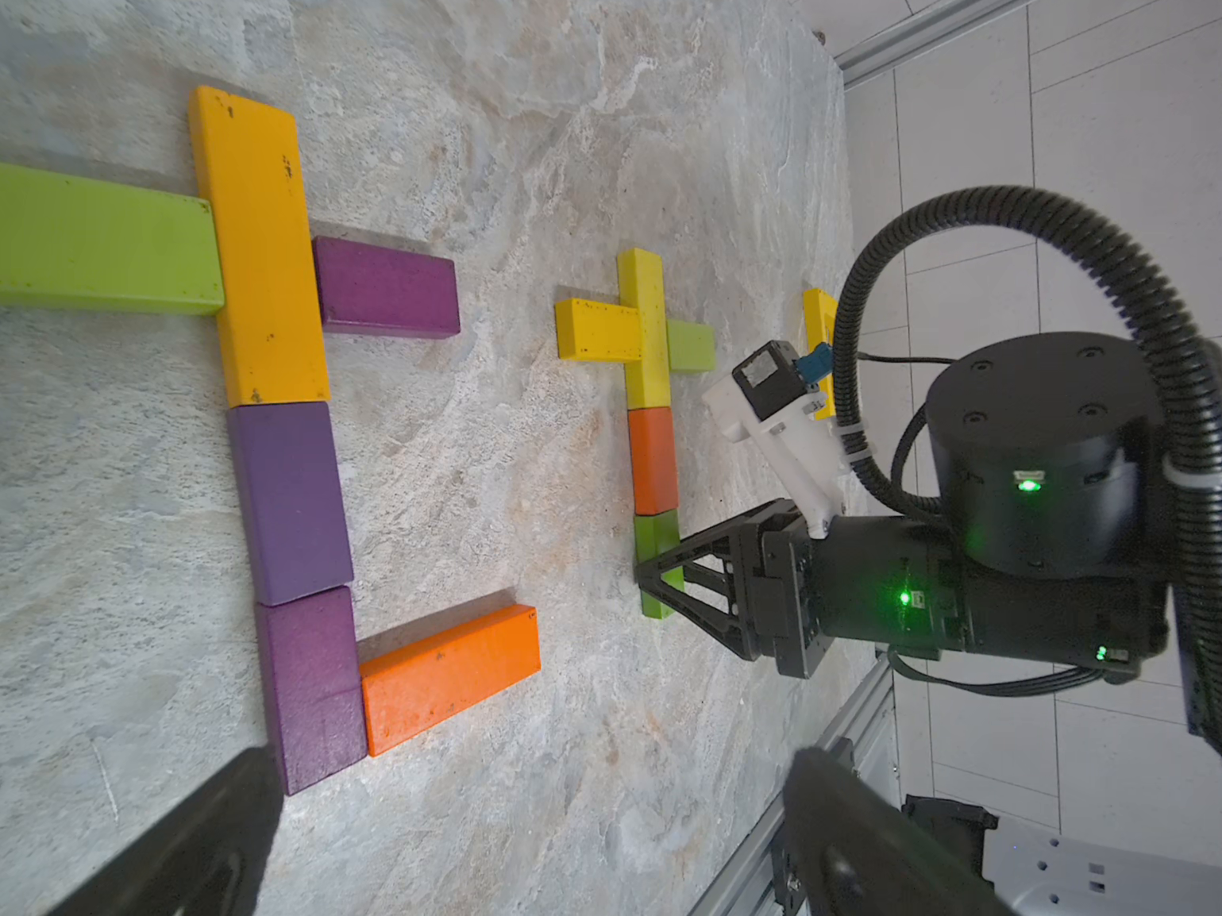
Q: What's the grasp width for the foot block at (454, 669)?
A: 0.032 m
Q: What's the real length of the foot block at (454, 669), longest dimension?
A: 0.082 m
